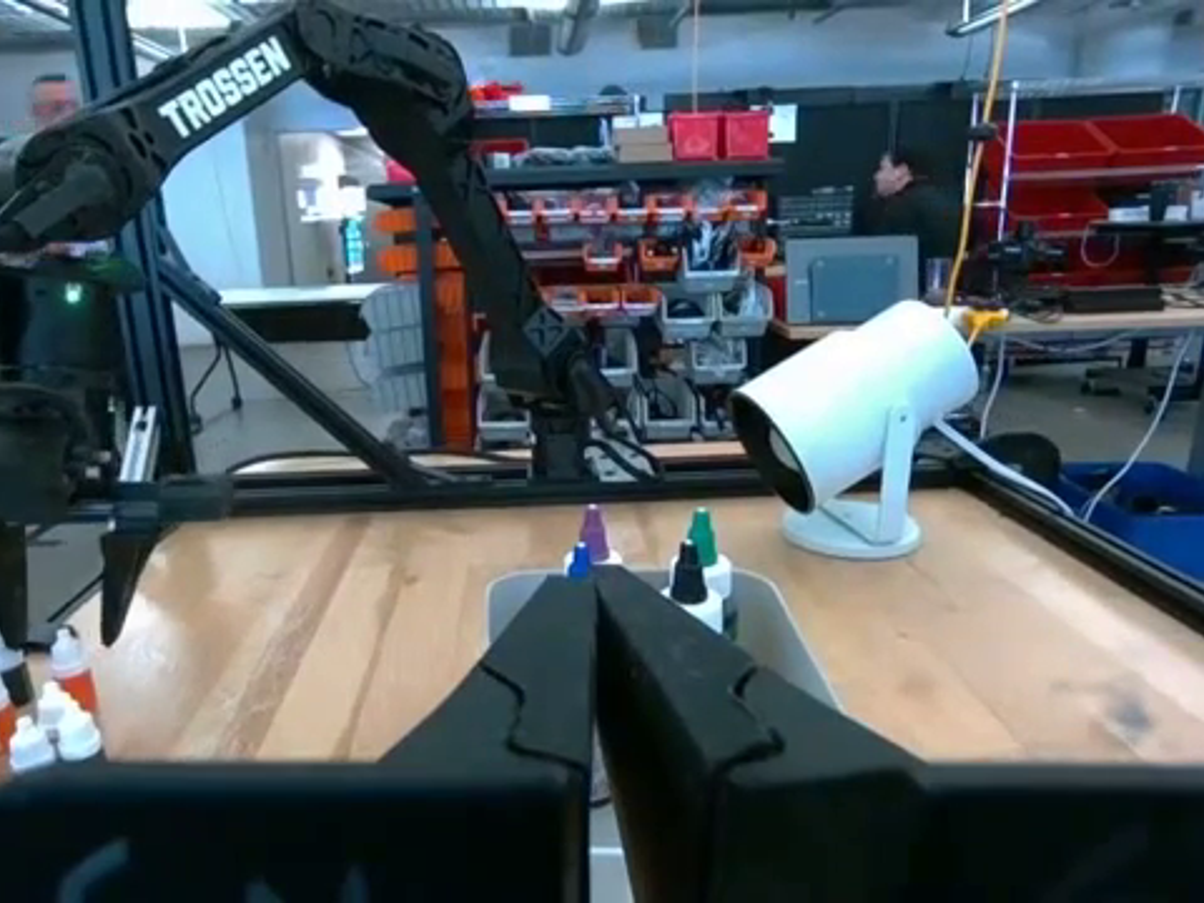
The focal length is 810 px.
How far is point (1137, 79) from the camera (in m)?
4.325
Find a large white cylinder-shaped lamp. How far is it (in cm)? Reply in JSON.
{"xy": [834, 415], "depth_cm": 57.1}
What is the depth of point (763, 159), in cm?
218.5
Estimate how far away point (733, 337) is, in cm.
224.7
